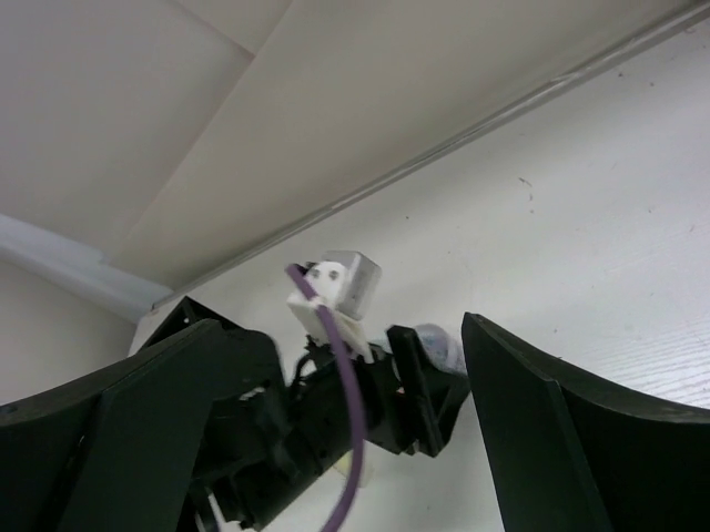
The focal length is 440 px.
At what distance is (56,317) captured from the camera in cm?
88.8

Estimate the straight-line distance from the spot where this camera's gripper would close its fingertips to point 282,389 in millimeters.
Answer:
108

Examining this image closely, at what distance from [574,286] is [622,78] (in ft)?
0.968

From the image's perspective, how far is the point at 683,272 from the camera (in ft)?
1.245

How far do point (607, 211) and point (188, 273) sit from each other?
2.684 feet

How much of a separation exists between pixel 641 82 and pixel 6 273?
1093 mm

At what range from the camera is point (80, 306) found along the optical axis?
37.18 inches

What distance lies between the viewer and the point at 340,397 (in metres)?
0.293

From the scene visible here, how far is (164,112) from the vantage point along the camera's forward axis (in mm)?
637

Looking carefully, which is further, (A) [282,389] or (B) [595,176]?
(B) [595,176]

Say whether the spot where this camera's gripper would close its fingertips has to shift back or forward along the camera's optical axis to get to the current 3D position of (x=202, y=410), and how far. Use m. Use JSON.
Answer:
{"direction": "back", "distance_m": 0.019}

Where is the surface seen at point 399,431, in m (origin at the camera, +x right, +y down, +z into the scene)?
(0.030, 0.115, 0.311)

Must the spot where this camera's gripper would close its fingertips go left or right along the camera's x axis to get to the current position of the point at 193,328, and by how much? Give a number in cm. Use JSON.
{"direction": "left", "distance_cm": 4.3}

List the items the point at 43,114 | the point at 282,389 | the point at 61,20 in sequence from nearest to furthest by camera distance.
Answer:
the point at 282,389, the point at 61,20, the point at 43,114

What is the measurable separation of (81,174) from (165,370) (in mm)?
775

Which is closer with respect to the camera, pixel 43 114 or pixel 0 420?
pixel 0 420

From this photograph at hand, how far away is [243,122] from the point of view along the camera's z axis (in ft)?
2.101

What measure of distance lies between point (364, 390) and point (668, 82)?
1.619 ft

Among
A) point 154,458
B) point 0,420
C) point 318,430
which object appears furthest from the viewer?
point 318,430

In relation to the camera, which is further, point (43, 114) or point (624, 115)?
point (43, 114)

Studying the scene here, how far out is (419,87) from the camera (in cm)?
61.1

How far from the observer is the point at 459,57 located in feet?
1.905

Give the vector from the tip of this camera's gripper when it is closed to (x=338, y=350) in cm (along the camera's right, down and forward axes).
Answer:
(-0.6, 3.0, 11.8)

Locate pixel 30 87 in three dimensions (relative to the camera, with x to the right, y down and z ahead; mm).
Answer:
(-451, -252, 598)

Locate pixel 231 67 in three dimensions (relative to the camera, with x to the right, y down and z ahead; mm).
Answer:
(-168, -270, 580)

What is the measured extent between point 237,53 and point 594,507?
62.2 centimetres

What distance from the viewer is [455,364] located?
0.405m
